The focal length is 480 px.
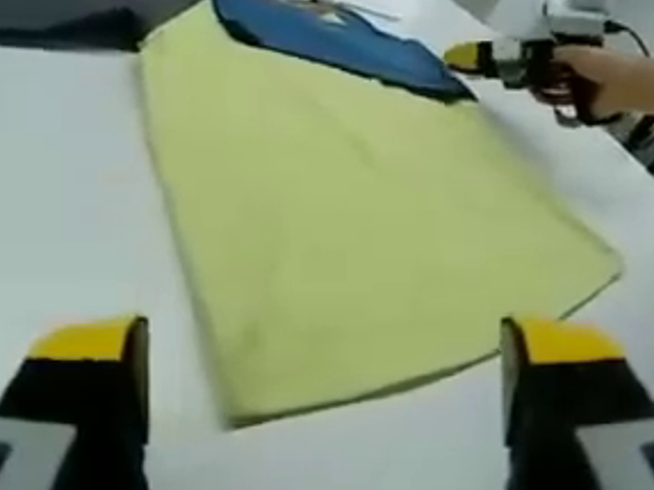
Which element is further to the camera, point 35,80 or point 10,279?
point 35,80

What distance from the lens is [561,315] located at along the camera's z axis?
0.30 m

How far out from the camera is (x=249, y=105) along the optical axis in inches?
11.61

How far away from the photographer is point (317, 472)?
0.528 feet

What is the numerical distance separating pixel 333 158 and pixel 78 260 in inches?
6.93

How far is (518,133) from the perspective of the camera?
51.6 centimetres

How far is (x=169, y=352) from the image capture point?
0.17 m

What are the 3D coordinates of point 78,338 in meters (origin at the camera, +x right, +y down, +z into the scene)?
(-0.056, 0.025, 0.100)

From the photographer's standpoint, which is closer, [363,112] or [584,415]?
[584,415]

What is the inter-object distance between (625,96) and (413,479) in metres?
0.41

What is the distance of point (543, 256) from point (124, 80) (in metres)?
0.31

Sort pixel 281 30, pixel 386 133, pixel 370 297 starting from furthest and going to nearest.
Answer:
pixel 281 30 → pixel 386 133 → pixel 370 297

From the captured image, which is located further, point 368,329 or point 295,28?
point 295,28

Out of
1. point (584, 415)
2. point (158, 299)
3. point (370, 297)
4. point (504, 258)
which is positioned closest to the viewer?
point (584, 415)

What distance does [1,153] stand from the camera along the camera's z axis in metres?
0.18

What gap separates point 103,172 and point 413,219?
180mm

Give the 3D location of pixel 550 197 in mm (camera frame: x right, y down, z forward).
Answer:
(211, -36, 422)

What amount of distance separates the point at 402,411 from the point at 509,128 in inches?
16.44

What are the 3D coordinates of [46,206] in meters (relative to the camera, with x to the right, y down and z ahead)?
(-0.117, -0.010, 0.178)

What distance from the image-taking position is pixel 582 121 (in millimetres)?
462

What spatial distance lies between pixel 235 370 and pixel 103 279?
0.198 ft

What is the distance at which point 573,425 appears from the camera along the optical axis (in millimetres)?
75

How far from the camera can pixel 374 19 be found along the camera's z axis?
58.6cm
